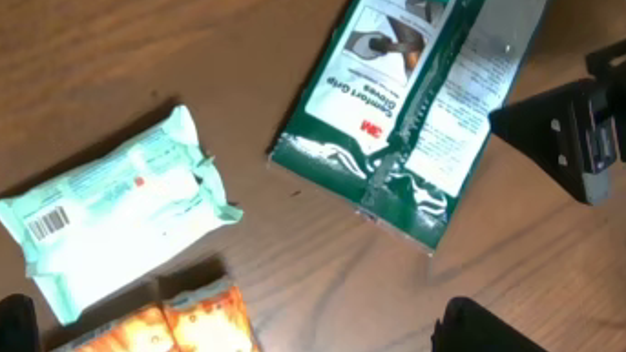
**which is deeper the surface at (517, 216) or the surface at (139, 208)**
The surface at (517, 216) lies farther out.

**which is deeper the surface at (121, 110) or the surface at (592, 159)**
The surface at (121, 110) lies farther out.

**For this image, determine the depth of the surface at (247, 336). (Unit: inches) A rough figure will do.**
It's 14 in away.

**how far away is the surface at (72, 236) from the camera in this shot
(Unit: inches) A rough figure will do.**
I'd say 14 in.

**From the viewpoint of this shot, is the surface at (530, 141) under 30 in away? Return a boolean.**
True

